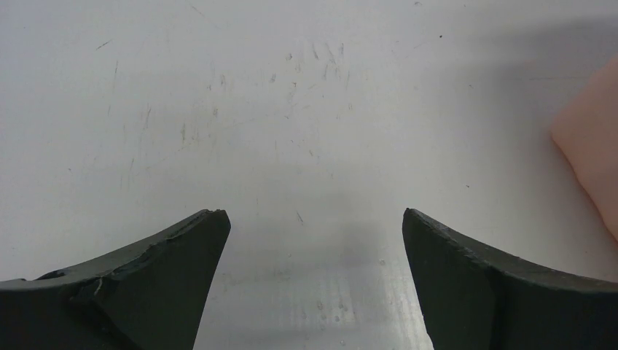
Q: Is the camera more than 12 inches away from the bin near (591, 145)? True or false?
A: false
Q: Looking at this photo, is the point at (65, 278) or the point at (588, 176) farther from where the picture was taken?
A: the point at (588, 176)
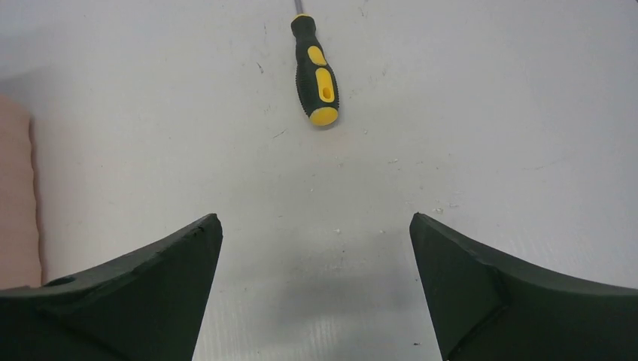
Q: Is the camera more than 4.3 inches away from the screwdriver near (317, 71)? True or false?
A: true
Q: Looking at this photo, is the point at (343, 311) or the bin near (14, 195) farther from where the picture was taken?
A: the bin near (14, 195)
